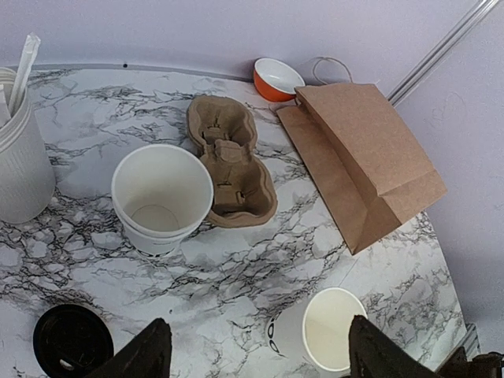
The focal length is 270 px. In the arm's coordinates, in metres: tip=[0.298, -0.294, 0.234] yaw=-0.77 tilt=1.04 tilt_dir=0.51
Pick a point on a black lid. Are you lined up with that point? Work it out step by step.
Black lid: pixel (72, 342)
Where the gripper would land if lowered vertically: (177, 333)
Error right in the image: about -0.119 m
Error up in the image: about -0.029 m
Image right, in the arm's axes = (cos(yaw), sin(yaw)) = (cos(-0.77), sin(-0.77)) = (0.718, -0.696)
Image up, in the arm's axes = (-sin(yaw), cos(yaw)) = (0.696, 0.718)
Move = error right * image right + error up * image up = -0.119 * (0.718, -0.696) + (-0.029) * (0.696, 0.718) = (-0.106, 0.062) m
Target = tip + move = (0.298, -0.294) + (-0.106, 0.062) = (0.192, -0.232) m
Distance to move = sqrt((-0.106)^2 + 0.062^2) = 0.123 m
Lined up (within 0.02 m)? 0.123 >= 0.02, so no
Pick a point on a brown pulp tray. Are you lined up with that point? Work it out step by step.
Brown pulp tray: pixel (232, 161)
Where the gripper would land if lowered vertically: (177, 333)
Error right in the image: about 0.044 m
Error up in the image: about 0.218 m
Image right, in the arm's axes = (cos(yaw), sin(yaw)) = (cos(-0.77), sin(-0.77)) = (0.718, -0.696)
Image up, in the arm's axes = (-sin(yaw), cos(yaw)) = (0.696, 0.718)
Move = error right * image right + error up * image up = 0.044 * (0.718, -0.696) + 0.218 * (0.696, 0.718) = (0.183, 0.126) m
Target = tip + move = (0.298, -0.294) + (0.183, 0.126) = (0.481, -0.168) m
Distance to move = sqrt(0.183^2 + 0.126^2) = 0.222 m
Lined up (within 0.02 m)? 0.222 >= 0.02, so no
